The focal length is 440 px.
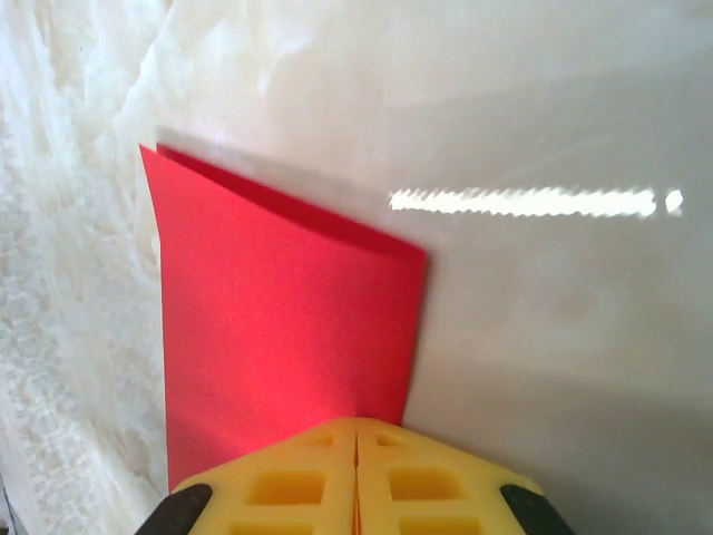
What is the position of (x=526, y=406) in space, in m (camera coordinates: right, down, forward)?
(0.027, 0.021, 0.068)

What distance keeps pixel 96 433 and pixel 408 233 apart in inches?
9.15

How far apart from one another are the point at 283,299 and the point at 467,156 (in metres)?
0.05

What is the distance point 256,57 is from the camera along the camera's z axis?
9.1cm

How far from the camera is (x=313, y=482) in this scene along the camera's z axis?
0.07 meters

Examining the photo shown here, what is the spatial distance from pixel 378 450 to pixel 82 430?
24.5 cm

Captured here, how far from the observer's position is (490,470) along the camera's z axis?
0.07 m

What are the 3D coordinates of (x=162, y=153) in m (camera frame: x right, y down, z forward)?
(-0.055, -0.034, 0.123)

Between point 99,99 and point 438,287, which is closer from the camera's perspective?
point 438,287

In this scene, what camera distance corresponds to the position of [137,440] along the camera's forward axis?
0.19m

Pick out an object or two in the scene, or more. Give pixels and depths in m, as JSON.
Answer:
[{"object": "sheet", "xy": [280, 313], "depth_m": 0.101}]

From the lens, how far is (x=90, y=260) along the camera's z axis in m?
0.18

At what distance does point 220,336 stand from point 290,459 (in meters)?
0.06

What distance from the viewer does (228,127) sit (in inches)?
4.01

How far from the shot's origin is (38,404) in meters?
0.31

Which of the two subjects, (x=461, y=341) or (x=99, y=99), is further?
(x=99, y=99)

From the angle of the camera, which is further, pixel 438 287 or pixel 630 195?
pixel 438 287

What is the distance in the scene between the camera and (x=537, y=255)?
6.3 cm
